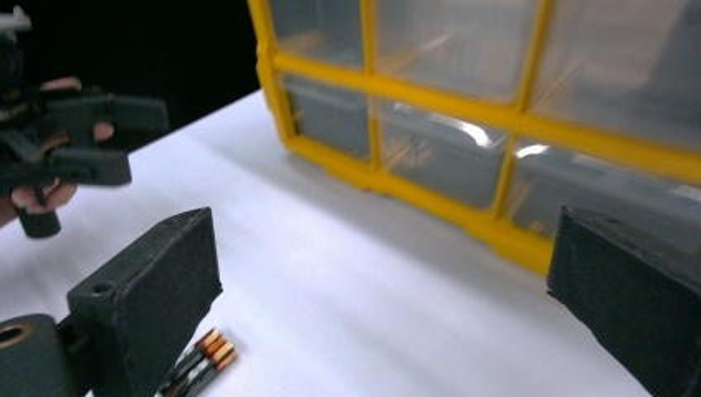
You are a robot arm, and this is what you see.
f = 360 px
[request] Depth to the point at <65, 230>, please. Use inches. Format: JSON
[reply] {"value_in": 14.7}
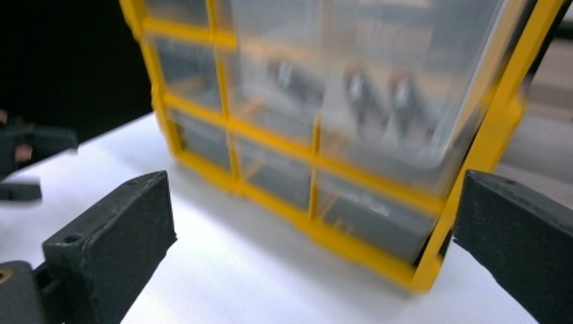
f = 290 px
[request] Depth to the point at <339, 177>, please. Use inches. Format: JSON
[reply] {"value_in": 10.8}
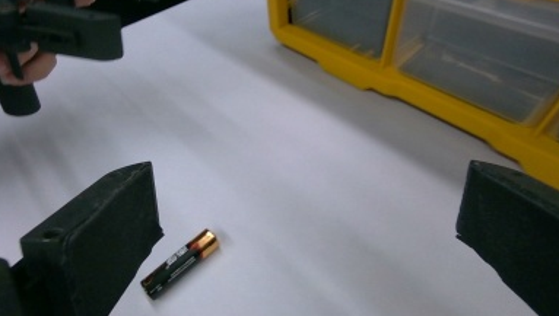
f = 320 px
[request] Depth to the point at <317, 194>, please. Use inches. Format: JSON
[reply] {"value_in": 8.9}
